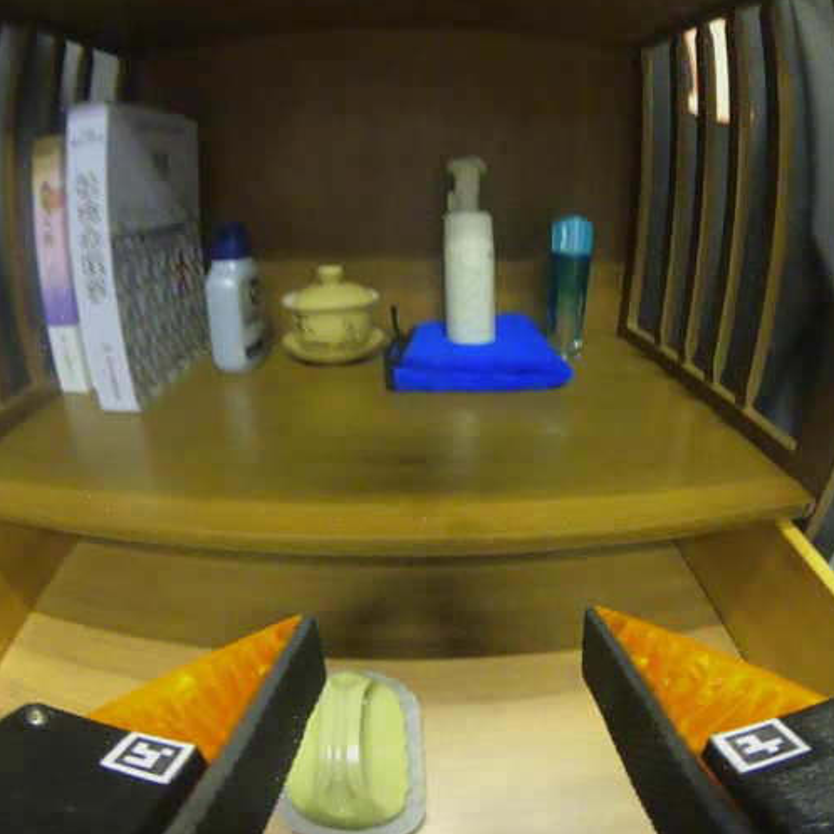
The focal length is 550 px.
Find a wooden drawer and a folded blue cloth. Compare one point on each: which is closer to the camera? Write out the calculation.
Wooden drawer: pixel (526, 791), depth ~ 18.8 cm
Folded blue cloth: pixel (479, 361), depth ~ 40.2 cm
Depths: 18.8 < 40.2
Closer: wooden drawer
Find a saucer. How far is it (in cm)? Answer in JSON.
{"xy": [331, 358], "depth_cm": 43.5}
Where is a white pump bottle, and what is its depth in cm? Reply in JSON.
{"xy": [467, 255], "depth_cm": 44.3}
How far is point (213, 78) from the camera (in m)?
0.43
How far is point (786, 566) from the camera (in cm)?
23.8
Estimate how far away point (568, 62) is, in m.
0.44
